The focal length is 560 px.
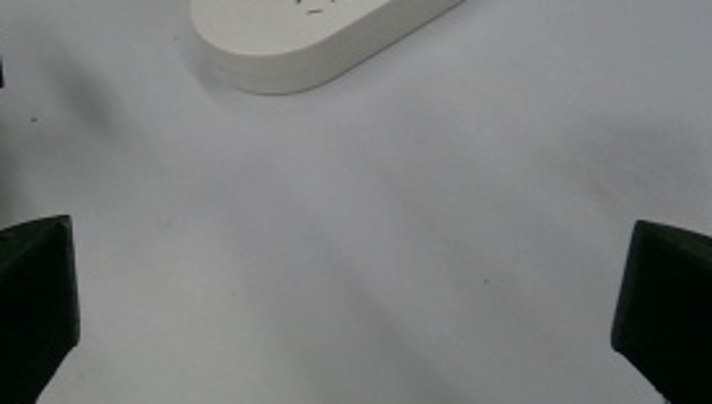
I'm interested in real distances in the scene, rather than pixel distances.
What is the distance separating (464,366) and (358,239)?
0.223 feet

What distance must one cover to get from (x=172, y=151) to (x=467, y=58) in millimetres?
162

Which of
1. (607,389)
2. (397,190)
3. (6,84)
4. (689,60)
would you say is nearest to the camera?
(607,389)

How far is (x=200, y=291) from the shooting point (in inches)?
9.56

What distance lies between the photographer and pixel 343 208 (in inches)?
10.21

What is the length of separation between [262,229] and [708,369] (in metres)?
0.197

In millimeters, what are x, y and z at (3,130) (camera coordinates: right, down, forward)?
(-206, -42, 305)

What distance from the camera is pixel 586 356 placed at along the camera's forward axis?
21.7 cm

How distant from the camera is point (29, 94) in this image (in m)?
0.320

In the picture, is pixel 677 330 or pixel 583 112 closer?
pixel 677 330

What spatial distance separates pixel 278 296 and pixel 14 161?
177 millimetres

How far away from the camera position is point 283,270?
0.245 m

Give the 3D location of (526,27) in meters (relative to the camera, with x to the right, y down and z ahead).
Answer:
(0.089, -0.093, 0.309)

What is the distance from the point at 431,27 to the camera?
0.316 m

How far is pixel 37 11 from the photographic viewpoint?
0.361m

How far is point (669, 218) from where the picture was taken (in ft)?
0.799

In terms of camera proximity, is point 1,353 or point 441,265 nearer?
point 1,353

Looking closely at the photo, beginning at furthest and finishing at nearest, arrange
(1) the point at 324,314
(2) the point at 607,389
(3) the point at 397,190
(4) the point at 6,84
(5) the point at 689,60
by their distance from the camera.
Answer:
1. (4) the point at 6,84
2. (5) the point at 689,60
3. (3) the point at 397,190
4. (1) the point at 324,314
5. (2) the point at 607,389

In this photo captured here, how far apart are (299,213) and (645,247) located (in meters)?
0.183

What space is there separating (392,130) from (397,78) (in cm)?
3.4

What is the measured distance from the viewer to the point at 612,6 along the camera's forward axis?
12.23 inches

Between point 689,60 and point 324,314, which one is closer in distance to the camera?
point 324,314

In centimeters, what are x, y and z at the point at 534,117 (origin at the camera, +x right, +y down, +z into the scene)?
(8.3, -4.0, 27.7)
